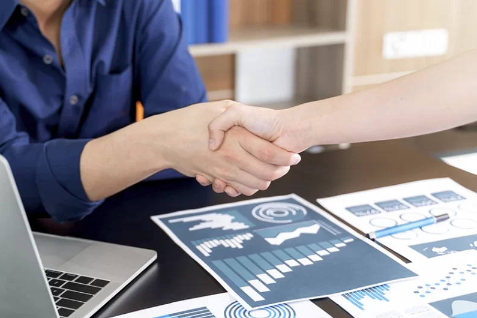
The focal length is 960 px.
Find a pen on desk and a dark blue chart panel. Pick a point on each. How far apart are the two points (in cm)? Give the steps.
Pen on desk: pixel (407, 226), depth ≈ 132.0 cm
Dark blue chart panel: pixel (280, 251), depth ≈ 126.7 cm
Gap in the image plane ≈ 18.3 cm
Depth gap = 132.0 − 126.7 = 5.3 cm
Distance = √(gap in the image plane² + depth gap²) = √(18.3² + 5.3²) = 19.1 cm
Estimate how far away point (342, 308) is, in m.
1.134
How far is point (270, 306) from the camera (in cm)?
114.1
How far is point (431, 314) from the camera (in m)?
1.114
